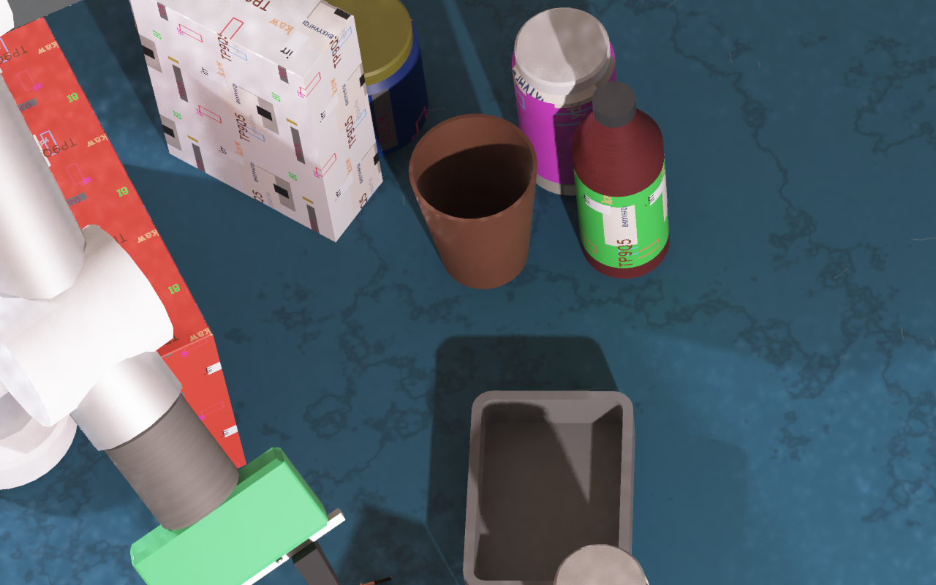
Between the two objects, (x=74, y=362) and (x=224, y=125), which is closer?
(x=74, y=362)

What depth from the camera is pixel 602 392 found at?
2.854 metres

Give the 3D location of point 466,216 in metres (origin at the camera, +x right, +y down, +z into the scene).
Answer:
(-0.001, -0.056, 2.972)

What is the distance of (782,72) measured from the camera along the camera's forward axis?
3.025 m

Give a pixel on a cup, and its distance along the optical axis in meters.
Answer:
(477, 196), 2.958 meters

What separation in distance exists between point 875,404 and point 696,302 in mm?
153

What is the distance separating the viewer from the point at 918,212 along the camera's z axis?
2.953m

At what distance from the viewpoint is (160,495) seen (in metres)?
2.421

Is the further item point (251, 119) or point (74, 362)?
point (251, 119)

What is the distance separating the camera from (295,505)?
2.446m

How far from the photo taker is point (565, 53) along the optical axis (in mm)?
2871

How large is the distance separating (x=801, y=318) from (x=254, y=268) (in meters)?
0.400

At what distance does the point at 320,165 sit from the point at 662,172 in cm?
24.3

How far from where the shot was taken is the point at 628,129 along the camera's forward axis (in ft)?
9.229

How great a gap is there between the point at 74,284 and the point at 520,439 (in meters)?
0.580

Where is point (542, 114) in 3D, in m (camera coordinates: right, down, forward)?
(0.053, -0.127, 2.891)

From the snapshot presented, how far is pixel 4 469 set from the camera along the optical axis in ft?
9.401

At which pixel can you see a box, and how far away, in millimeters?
(266, 102), 2858 millimeters
